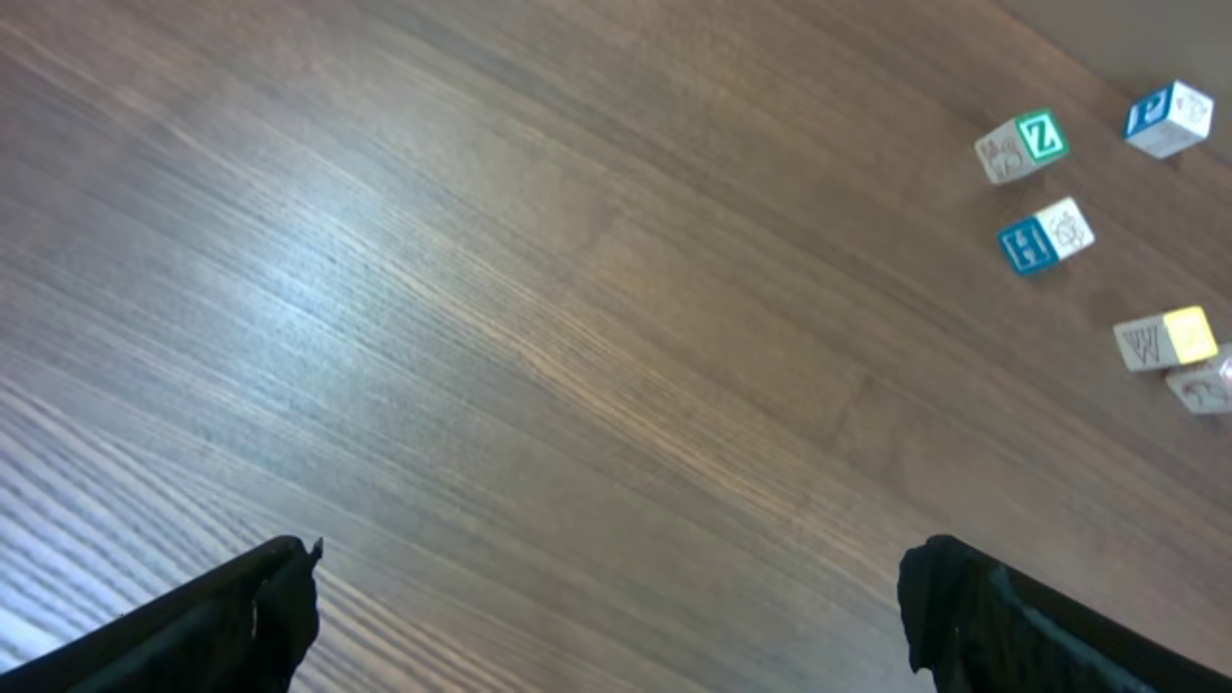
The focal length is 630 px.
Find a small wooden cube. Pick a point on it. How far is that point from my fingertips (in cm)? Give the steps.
Where the fingertips would meet: pixel (612, 569), depth ≈ 9.5 cm
Small wooden cube: pixel (1165, 339), depth ≈ 35.9 cm
Ahead = object depth − fingertip depth = 35.9 − 9.5 = 26.4 cm
Right of the fingertips ≈ 31.9 cm
Down from the fingertips ≈ -3.8 cm
Distance = √(ahead² + right² + down²) = √(26.4² + 31.9² + (-3.8)²) = 41.6 cm
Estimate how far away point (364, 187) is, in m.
0.311
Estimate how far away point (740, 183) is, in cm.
35.4
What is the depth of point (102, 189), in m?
0.286
